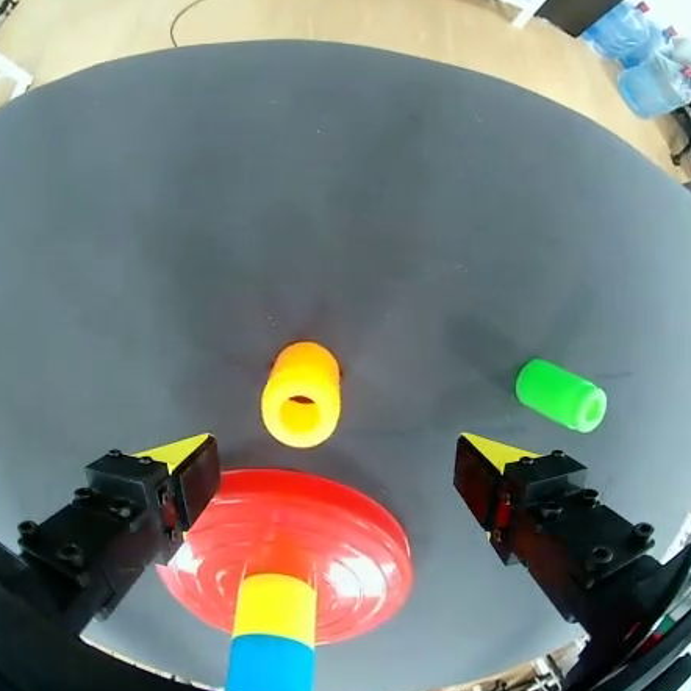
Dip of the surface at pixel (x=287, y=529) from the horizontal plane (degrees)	4 deg
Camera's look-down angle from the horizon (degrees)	79 deg
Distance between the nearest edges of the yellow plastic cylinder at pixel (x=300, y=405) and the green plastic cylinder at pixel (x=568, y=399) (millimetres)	100mm
